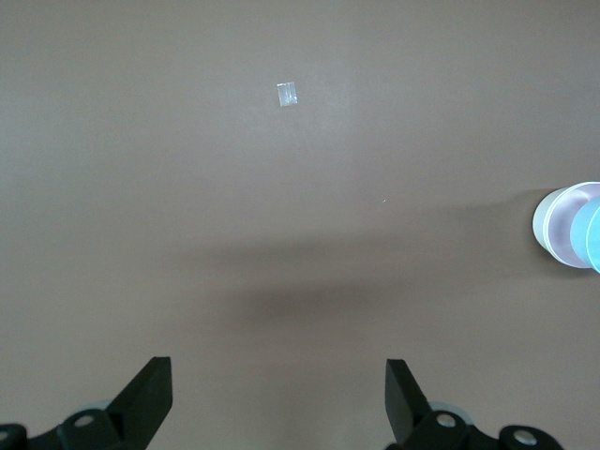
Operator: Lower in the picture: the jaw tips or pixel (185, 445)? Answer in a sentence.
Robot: In the picture, pixel (185, 445) appears lower than the jaw tips.
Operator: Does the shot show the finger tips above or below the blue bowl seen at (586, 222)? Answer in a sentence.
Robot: In the shot, the finger tips are below the blue bowl seen at (586, 222).
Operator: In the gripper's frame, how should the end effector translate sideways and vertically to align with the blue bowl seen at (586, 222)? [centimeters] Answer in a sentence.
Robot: To center the blue bowl seen at (586, 222) on the tool axis, the gripper moves 34.2 cm to the right and 4.7 cm up.
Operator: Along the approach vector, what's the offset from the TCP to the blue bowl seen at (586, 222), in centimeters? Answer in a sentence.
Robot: To be level with the blue bowl seen at (586, 222), the gripper must still advance 26.3 cm.
